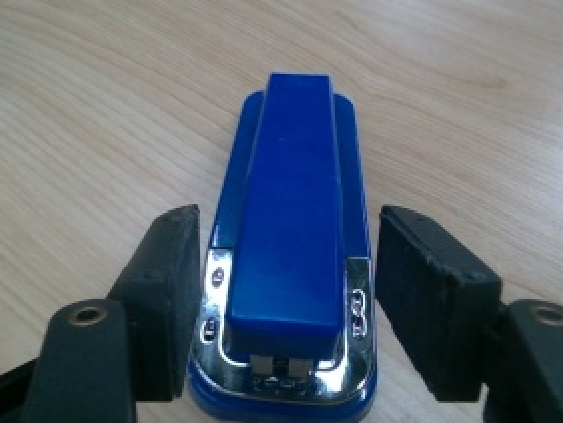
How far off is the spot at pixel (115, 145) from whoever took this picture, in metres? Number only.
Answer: 0.190
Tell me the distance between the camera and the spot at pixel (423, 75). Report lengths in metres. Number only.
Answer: 0.217
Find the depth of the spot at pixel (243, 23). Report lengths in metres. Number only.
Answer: 0.242
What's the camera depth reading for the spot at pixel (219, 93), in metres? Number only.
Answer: 0.210
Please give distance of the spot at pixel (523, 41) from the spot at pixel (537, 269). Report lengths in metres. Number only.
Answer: 0.136
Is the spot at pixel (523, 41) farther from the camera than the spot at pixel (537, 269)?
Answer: Yes.
